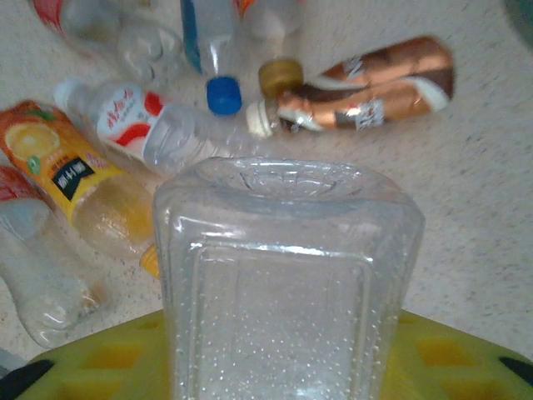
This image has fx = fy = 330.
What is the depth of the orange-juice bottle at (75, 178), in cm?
26.8
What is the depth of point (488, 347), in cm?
6.6
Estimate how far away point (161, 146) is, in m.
0.253
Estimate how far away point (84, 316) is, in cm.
25.1
